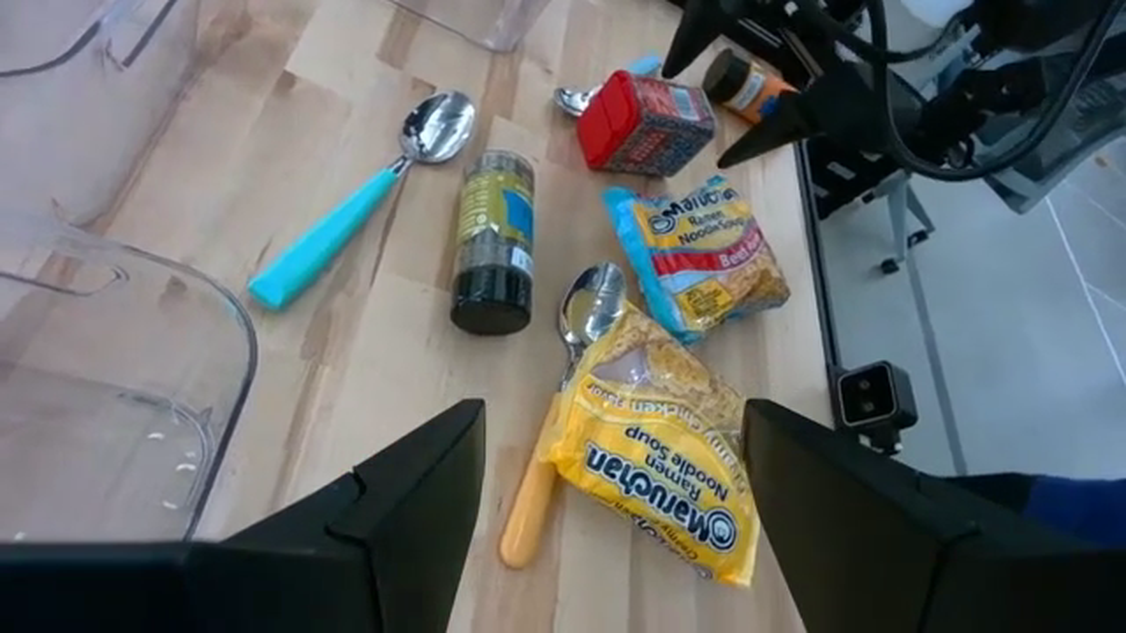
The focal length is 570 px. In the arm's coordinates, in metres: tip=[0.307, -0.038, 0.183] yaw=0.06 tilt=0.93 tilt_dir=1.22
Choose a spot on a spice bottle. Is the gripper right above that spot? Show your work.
Spice bottle: pixel (489, 310)
Going straight down, the gripper lands at: (391, 537)
Error right in the picture ≈ 0.029 m
Error up in the picture ≈ 0.111 m
Picture right, in the arm's axes = (cos(yaw), sin(yaw)) = (cos(0.06), sin(0.06)) = (0.998, 0.060)
Picture up, in the arm's axes = (-sin(yaw), cos(yaw)) = (-0.060, 0.998)
Move = error right * picture right + error up * picture up = 0.029 * (0.998, 0.060) + 0.111 * (-0.060, 0.998) = (0.022, 0.113) m
Target = tip + move = (0.307, -0.038) + (0.022, 0.113) = (0.329, 0.075) m
Distance to move = sqrt(0.022^2 + 0.113^2) = 0.115 m
Lined up (within 0.02 m)? 0.115 >= 0.02, so no
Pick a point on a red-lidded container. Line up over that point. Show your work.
Red-lidded container: pixel (646, 122)
Going straight down, the gripper lands at: (391, 537)
Error right in the picture ≈ 0.125 m
Error up in the picture ≈ 0.274 m
Picture right, in the arm's axes = (cos(yaw), sin(yaw)) = (cos(0.06), sin(0.06)) = (0.998, 0.060)
Picture up, in the arm's axes = (-sin(yaw), cos(yaw)) = (-0.060, 0.998)
Move = error right * picture right + error up * picture up = 0.125 * (0.998, 0.060) + 0.274 * (-0.060, 0.998) = (0.108, 0.281) m
Target = tip + move = (0.307, -0.038) + (0.108, 0.281) = (0.415, 0.243) m
Distance to move = sqrt(0.108^2 + 0.281^2) = 0.301 m
Lined up before the move (within 0.02 m)? 0.301 >= 0.02, so no
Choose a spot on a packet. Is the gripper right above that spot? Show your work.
Packet: pixel (694, 243)
Going straight down, the gripper lands at: (391, 537)
Error right in the picture ≈ 0.173 m
Error up in the picture ≈ 0.200 m
Picture right, in the arm's axes = (cos(yaw), sin(yaw)) = (cos(0.06), sin(0.06)) = (0.998, 0.060)
Picture up, in the arm's axes = (-sin(yaw), cos(yaw)) = (-0.060, 0.998)
Move = error right * picture right + error up * picture up = 0.173 * (0.998, 0.060) + 0.200 * (-0.060, 0.998) = (0.161, 0.210) m
Target = tip + move = (0.307, -0.038) + (0.161, 0.210) = (0.468, 0.172) m
Distance to move = sqrt(0.161^2 + 0.210^2) = 0.265 m
Lined up (within 0.02 m)? 0.265 >= 0.02, so no
